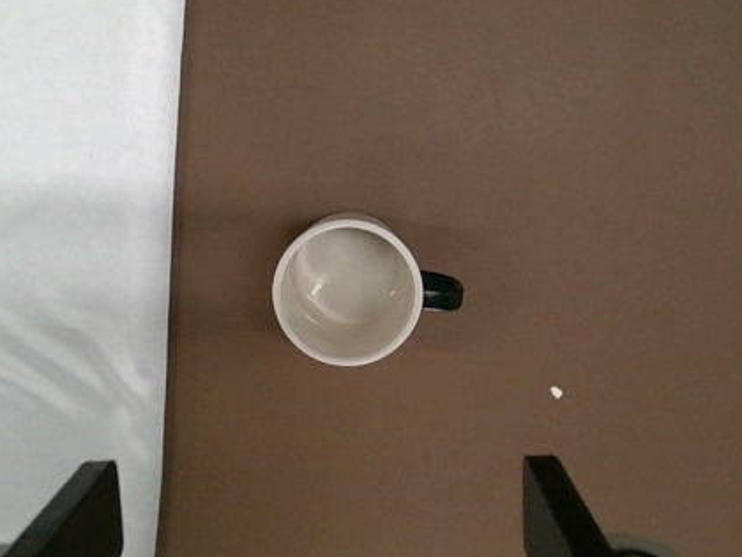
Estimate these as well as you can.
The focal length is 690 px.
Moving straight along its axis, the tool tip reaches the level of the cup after 14 in.
